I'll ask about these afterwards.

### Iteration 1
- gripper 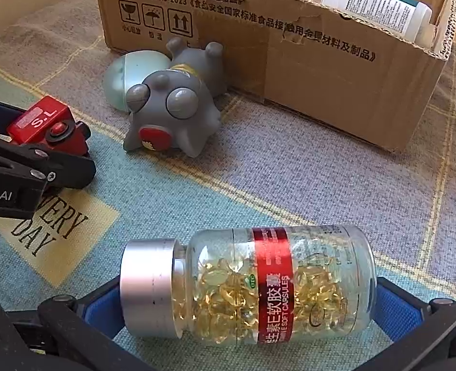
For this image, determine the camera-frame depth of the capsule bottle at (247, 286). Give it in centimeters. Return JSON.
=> {"estimate_cm": 11.0}
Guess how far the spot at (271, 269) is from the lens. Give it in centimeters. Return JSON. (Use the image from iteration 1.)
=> {"estimate_cm": 11.1}

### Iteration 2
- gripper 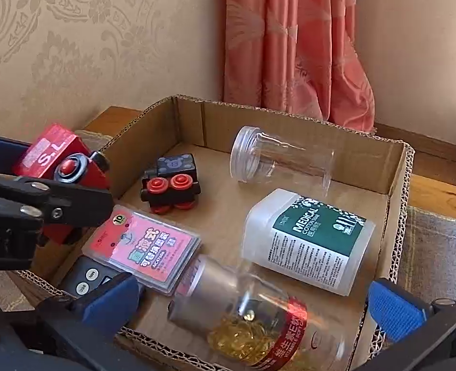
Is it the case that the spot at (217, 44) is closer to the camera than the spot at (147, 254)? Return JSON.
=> {"estimate": false}
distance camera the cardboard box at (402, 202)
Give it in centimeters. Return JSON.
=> {"estimate_cm": 23.8}
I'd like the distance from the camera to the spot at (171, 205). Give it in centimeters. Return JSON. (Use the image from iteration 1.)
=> {"estimate_cm": 19.1}
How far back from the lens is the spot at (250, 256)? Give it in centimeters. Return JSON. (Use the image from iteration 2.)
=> {"estimate_cm": 25.6}
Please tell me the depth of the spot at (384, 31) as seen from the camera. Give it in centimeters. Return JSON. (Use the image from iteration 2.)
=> {"estimate_cm": 113.4}
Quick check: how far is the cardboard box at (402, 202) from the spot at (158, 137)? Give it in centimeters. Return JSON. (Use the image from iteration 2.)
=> {"estimate_cm": 25.3}
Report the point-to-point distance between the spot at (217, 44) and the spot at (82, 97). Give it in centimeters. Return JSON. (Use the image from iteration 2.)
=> {"estimate_cm": 45.1}
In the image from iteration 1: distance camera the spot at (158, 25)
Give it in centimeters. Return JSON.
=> {"estimate_cm": 23.5}
